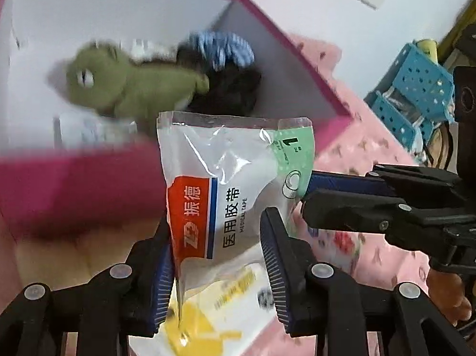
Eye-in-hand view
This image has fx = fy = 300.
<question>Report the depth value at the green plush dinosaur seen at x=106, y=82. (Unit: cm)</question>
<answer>24 centimetres</answer>
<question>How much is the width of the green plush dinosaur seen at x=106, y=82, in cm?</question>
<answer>5 centimetres</answer>
